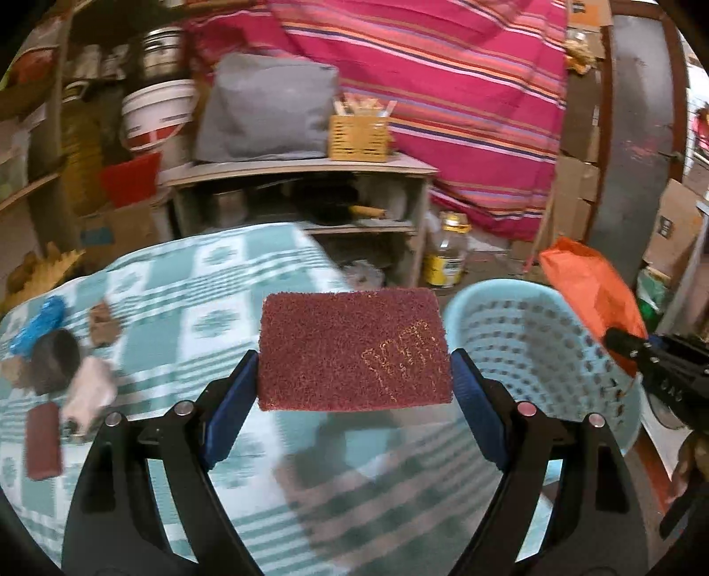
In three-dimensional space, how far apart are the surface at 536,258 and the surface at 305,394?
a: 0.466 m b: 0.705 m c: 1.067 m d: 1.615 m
d

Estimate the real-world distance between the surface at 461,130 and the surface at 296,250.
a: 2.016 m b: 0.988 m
b

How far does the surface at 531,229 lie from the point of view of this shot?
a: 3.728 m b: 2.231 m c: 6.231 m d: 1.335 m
d

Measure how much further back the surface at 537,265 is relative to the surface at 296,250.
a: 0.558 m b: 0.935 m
b

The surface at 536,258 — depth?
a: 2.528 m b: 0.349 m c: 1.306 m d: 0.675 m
c

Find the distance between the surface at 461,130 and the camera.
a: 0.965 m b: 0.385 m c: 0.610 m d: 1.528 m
a

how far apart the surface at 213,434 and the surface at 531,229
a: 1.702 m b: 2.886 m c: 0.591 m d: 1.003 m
a

